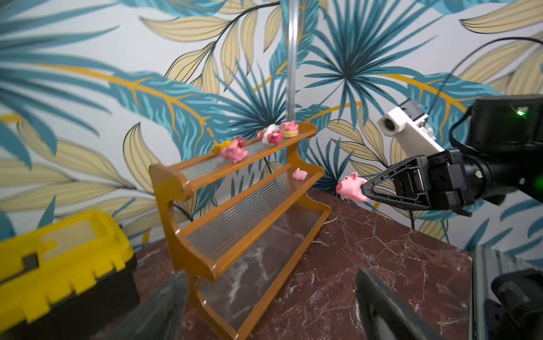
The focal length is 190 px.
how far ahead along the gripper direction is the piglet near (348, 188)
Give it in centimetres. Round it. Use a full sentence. Ignoring sideways offset, the piglet near (348, 188) is ahead of the fingertips along the gripper's axis by 16 cm.
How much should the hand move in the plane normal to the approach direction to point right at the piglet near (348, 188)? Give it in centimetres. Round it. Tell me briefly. Shift 10 cm to the right and 5 cm down.
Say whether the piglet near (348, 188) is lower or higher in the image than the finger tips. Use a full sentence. In the image, the piglet near (348, 188) appears higher than the finger tips.
